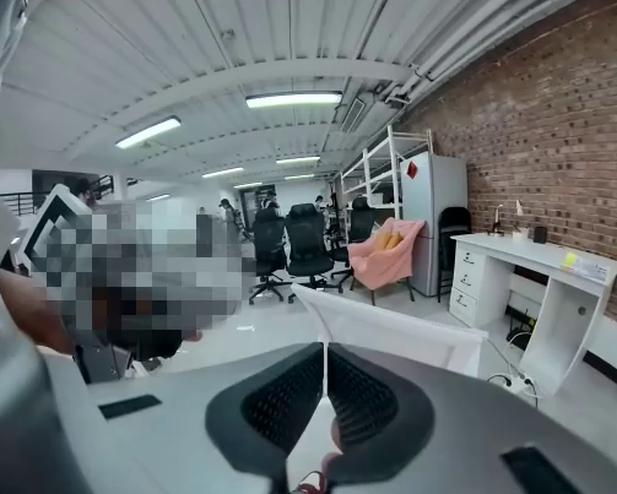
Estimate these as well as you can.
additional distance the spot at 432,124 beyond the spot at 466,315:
0.72m.
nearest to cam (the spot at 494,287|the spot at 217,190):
The spot at 494,287.
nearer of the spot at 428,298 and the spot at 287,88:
The spot at 428,298.
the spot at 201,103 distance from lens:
2.29m.
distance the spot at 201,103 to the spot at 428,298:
4.08m.
